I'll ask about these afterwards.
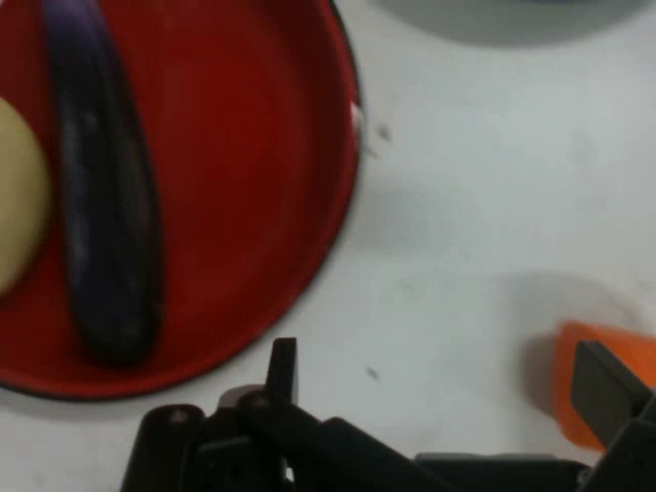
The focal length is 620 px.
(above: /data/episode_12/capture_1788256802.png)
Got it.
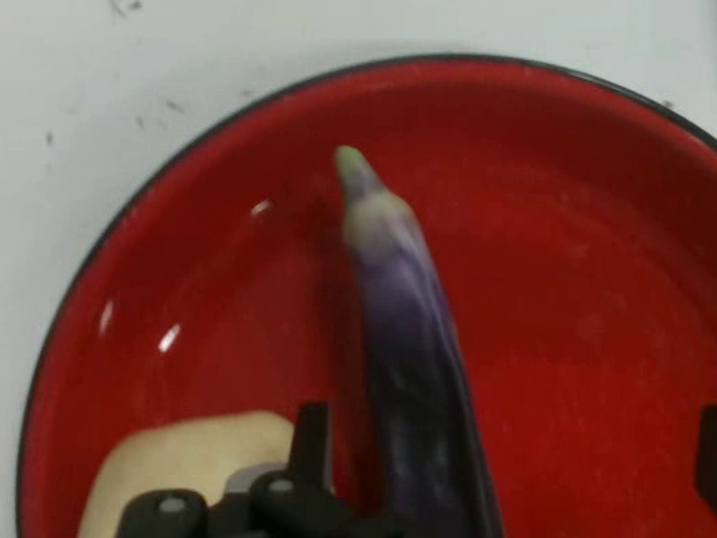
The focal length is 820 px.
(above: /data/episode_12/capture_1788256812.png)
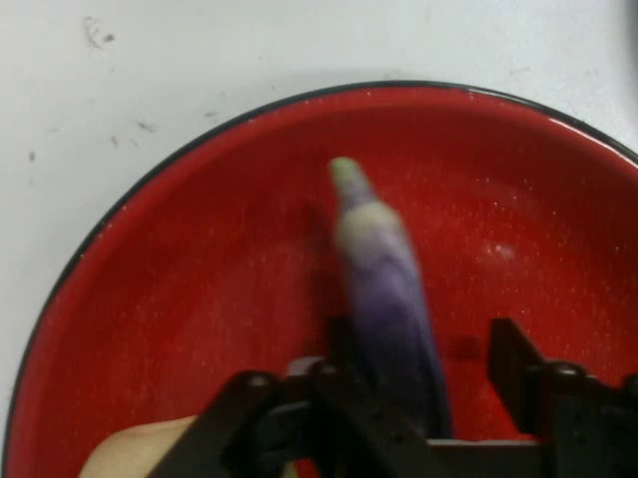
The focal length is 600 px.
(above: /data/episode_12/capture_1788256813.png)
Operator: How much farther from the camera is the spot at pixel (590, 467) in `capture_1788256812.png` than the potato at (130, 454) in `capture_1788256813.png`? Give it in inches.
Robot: 3.2 in.
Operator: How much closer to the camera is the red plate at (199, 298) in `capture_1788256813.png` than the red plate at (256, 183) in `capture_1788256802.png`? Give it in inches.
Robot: 3.2 in.
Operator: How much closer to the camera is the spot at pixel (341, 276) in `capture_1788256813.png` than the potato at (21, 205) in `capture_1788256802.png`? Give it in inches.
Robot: 2.1 in.
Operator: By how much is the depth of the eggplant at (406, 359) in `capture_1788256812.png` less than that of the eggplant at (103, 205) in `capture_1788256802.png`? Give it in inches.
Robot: 1.4 in.
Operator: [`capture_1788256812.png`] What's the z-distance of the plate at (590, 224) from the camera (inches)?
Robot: About 10.5 in.
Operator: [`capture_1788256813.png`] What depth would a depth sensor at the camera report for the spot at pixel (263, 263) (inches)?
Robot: About 8.9 in.
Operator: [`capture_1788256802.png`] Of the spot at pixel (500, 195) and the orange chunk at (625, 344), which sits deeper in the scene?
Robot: The spot at pixel (500, 195).
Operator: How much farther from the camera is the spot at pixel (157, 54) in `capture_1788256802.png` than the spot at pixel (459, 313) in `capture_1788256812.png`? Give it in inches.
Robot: 1.8 in.
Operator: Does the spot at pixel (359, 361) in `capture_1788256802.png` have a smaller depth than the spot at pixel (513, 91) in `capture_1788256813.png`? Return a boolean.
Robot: False
